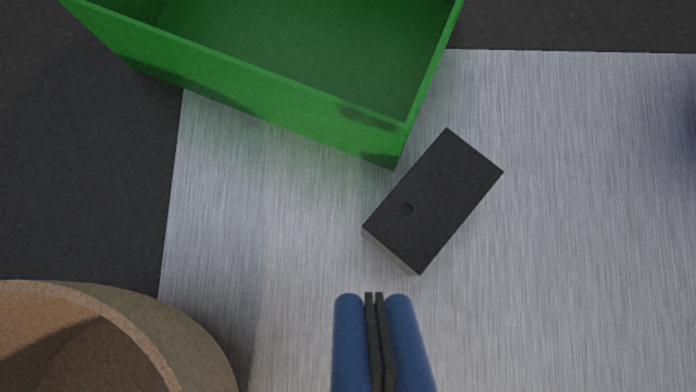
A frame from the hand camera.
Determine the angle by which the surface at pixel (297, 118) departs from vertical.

Roughly 0 degrees

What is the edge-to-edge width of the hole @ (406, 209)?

Roughly 0.6cm

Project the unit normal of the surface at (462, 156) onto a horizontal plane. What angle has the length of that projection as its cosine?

Roughly 90 degrees

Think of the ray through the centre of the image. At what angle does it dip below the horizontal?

Roughly 79 degrees

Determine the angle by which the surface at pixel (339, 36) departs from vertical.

Roughly 90 degrees

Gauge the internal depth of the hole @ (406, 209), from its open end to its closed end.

Roughly 0.4cm

